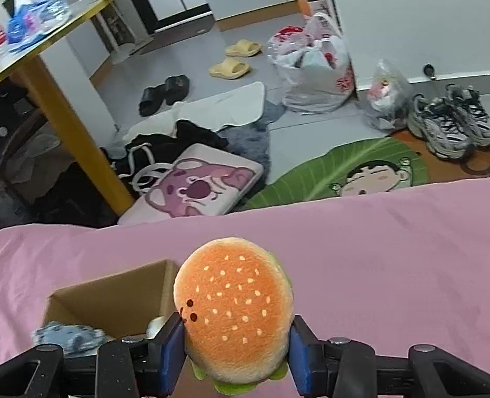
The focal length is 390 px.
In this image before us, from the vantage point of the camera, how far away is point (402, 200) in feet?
1.27

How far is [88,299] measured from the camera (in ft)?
1.15

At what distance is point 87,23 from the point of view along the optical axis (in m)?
2.46

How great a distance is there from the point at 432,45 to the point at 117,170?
115.1 centimetres

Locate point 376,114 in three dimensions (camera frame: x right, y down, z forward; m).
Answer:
(0.409, -0.269, 1.159)

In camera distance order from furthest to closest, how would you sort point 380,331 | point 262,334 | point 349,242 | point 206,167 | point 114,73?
point 114,73 → point 206,167 → point 349,242 → point 380,331 → point 262,334

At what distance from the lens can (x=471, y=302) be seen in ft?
0.93

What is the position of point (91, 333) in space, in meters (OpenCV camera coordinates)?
(-0.138, 0.119, 0.317)

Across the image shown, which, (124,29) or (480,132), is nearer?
(480,132)

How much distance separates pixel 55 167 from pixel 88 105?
34.8 centimetres

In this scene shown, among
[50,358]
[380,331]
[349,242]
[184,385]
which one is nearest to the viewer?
[50,358]

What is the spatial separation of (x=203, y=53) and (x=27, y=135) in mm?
1291

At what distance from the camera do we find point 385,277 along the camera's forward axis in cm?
33.5

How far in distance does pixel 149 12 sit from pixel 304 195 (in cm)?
245.6

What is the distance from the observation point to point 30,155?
4.819 feet

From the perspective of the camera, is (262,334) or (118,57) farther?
(118,57)

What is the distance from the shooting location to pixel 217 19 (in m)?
2.35

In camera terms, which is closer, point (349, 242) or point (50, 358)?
point (50, 358)

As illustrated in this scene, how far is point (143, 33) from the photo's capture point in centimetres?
288.4

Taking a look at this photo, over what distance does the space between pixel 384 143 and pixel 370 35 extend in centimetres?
37.3

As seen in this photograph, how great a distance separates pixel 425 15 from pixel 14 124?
4.817 ft

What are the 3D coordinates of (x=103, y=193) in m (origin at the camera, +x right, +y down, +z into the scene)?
(-0.422, -0.019, 1.127)

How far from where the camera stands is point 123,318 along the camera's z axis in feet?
1.20
